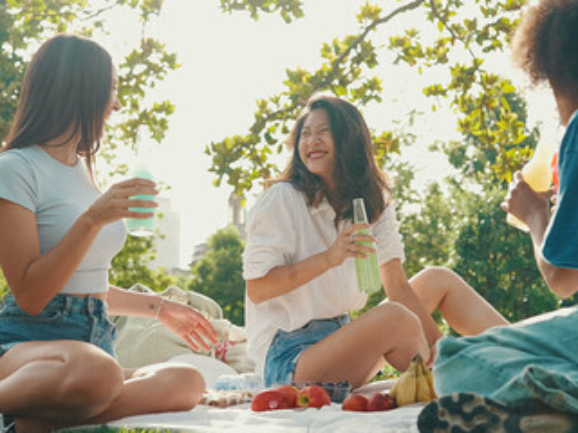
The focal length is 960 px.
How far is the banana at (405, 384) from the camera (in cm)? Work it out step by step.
Opposite edges: (414, 356), (402, 406)
Physical size ≈ 20.1 cm
Size in pixels = √((414 - 402)² + (406 - 356)²) = 51 px
Depth = focal length · physical size / size in pixels = 960 · 20.1 / 51 = 378.4 cm
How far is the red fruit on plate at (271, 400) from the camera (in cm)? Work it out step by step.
Opposite edges: (251, 402), (297, 397)
Physical size ≈ 18.4 cm
Size in pixels = √((297 - 251)² + (402 - 397)²) = 46 px
Depth = focal length · physical size / size in pixels = 960 · 18.4 / 46 = 384.0 cm
